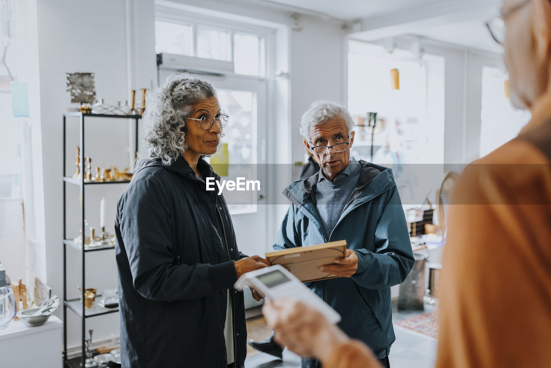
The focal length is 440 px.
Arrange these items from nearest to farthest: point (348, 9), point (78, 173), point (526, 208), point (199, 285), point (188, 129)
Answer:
point (526, 208)
point (199, 285)
point (188, 129)
point (78, 173)
point (348, 9)

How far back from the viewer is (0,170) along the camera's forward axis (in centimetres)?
292

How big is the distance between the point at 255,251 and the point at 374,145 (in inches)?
78.1

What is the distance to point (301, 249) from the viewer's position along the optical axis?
1286 mm

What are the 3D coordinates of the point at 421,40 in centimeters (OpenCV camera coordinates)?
(176, -173, 528)

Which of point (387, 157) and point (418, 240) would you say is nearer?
point (418, 240)

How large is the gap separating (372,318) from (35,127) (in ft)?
8.38

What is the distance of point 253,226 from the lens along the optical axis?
14.1 ft

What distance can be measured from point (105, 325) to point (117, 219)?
6.72 ft

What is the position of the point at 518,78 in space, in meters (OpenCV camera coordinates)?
(0.27, -0.12, 0.49)

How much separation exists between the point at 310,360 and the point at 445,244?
4.15ft

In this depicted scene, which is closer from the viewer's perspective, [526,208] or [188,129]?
[526,208]

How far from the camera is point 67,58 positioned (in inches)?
116

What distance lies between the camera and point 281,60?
4.22m

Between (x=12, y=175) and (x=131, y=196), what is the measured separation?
2.05m

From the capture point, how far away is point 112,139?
3.17 meters

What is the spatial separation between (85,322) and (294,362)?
5.03ft

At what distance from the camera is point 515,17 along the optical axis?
474mm

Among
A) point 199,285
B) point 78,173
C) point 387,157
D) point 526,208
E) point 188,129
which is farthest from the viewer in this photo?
point 387,157

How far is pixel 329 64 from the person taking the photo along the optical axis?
4492 mm

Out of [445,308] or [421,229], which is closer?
[445,308]

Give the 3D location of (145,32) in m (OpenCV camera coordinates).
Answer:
(-0.96, -1.12, 3.24)

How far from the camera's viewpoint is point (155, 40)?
3330 millimetres
